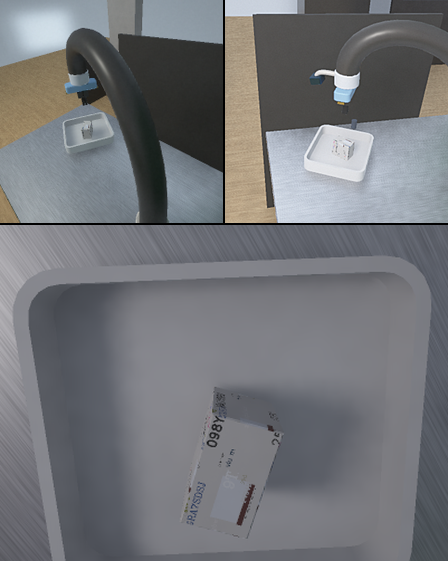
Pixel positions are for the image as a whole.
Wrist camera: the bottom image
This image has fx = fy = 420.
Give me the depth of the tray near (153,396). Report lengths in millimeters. Depth: 263 mm.
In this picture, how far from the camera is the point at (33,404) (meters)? That's 0.228 m.
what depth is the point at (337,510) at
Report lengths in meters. Roughly 0.283 m from the viewpoint.
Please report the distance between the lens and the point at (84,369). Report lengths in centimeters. Depth: 25.9 cm.
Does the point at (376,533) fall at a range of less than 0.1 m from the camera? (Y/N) N
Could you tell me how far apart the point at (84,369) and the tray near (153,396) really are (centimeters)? I get 4.5 cm.
